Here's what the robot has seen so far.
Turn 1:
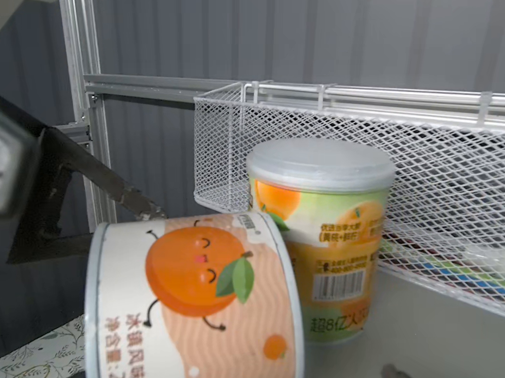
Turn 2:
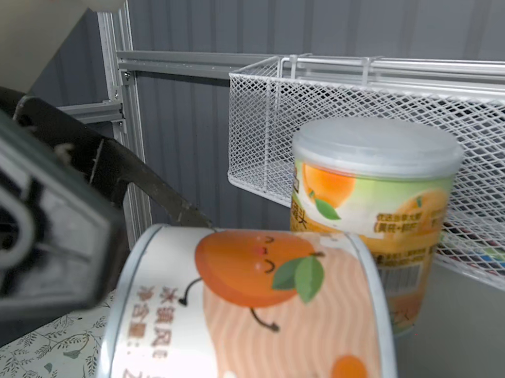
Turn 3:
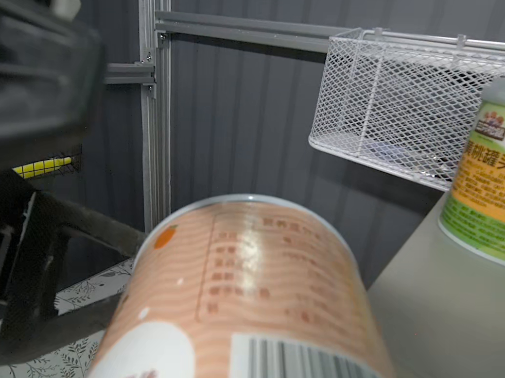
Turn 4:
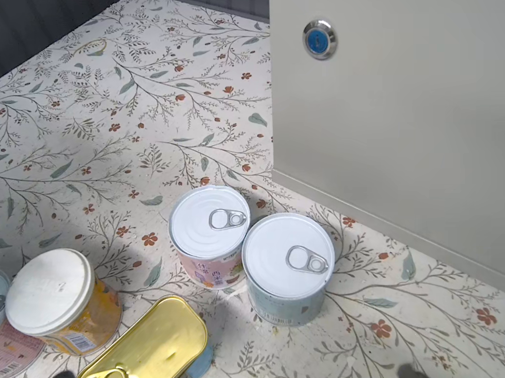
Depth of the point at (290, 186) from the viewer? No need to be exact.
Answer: 38 cm
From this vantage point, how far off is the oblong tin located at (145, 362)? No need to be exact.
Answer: 23 cm
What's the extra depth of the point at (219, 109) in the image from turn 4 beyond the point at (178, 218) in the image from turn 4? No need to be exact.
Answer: 18 cm
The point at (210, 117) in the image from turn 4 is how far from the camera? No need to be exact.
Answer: 47 cm
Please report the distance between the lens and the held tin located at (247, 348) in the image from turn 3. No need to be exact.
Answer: 5 cm
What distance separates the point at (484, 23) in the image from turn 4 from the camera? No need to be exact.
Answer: 18 cm
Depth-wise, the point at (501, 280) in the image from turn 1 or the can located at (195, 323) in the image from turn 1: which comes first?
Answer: the can located at (195, 323) in the image from turn 1
